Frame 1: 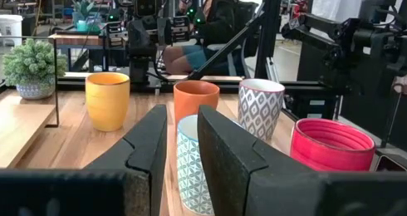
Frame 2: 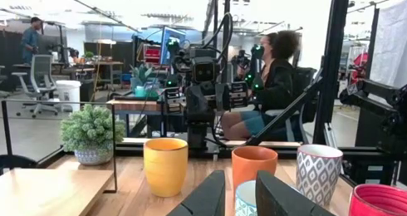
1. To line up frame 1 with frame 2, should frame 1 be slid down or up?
Down
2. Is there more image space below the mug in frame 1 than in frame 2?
Yes
